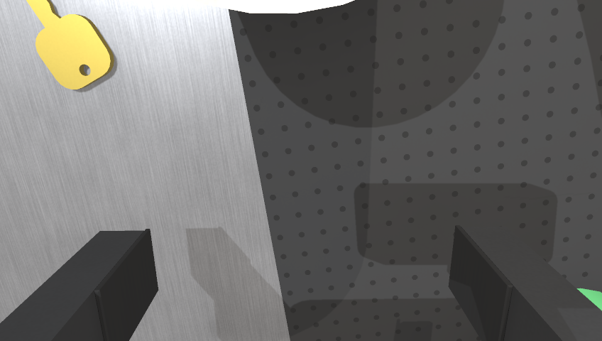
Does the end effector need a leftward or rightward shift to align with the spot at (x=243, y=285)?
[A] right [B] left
[B]
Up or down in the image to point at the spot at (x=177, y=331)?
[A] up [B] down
[B]
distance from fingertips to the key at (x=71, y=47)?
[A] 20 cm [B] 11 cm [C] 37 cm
[B]
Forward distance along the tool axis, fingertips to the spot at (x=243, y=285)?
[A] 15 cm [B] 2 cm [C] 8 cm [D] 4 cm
[D]
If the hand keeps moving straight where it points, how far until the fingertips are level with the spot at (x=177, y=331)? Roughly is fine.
4 cm
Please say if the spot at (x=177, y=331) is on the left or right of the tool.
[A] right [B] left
[B]
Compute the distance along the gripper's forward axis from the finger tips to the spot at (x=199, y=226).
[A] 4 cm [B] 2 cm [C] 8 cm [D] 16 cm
[A]
